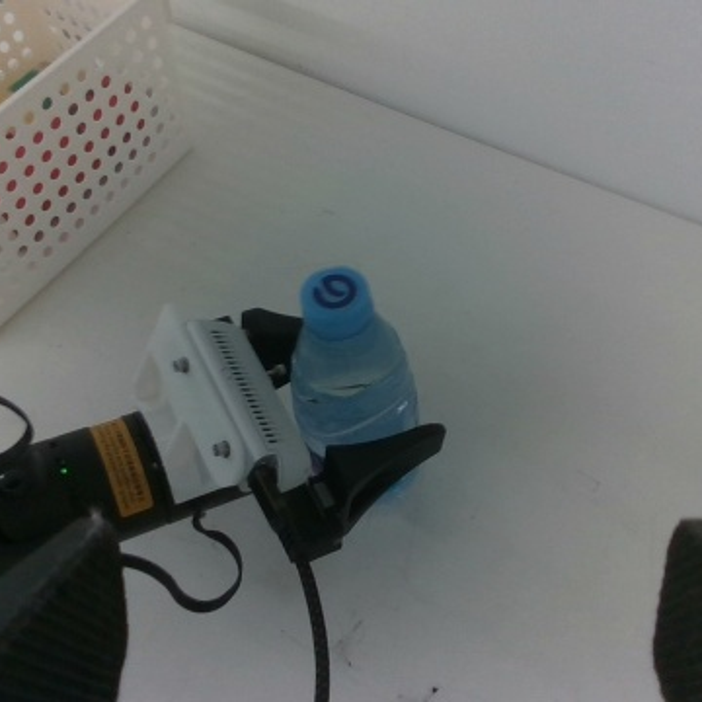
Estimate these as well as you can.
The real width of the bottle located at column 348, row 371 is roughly 0.053 meters.
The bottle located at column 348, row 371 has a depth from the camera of 0.400 meters.
